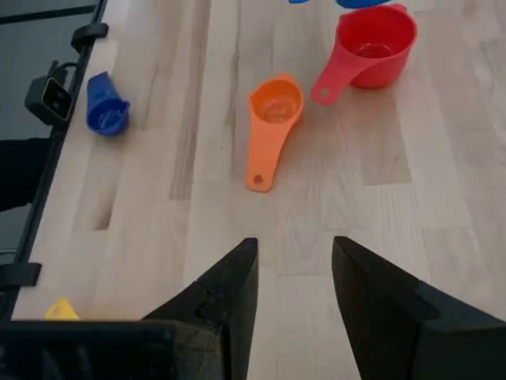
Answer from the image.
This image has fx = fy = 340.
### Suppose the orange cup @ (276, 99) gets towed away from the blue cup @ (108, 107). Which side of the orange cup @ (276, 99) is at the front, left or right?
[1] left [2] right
[2]

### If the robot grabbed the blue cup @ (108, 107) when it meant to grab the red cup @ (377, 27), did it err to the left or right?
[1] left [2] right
[1]

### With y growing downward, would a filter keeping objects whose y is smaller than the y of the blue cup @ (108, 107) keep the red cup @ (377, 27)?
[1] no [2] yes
[2]

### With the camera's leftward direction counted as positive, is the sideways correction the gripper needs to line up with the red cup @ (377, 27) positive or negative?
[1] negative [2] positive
[1]

